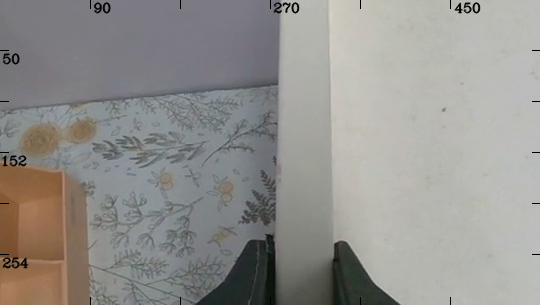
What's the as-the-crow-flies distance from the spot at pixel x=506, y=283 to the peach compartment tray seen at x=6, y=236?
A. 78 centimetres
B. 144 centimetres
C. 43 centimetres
C
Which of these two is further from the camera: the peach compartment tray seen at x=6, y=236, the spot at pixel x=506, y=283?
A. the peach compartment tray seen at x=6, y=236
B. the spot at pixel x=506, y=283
A
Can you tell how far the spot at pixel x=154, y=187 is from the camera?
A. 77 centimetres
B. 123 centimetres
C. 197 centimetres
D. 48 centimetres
D
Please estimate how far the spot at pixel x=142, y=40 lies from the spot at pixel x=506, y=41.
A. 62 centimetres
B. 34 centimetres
B
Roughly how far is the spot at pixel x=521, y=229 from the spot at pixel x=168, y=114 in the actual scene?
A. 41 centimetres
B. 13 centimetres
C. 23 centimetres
A
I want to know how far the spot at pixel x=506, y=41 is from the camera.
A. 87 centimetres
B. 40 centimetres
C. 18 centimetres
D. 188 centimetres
C
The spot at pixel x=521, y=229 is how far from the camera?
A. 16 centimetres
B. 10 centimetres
A
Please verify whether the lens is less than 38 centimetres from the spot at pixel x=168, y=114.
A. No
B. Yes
A
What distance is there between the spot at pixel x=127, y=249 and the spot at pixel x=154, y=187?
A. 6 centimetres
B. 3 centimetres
A
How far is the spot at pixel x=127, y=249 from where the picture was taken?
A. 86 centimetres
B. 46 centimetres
B
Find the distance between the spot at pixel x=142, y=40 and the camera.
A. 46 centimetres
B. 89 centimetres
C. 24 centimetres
A
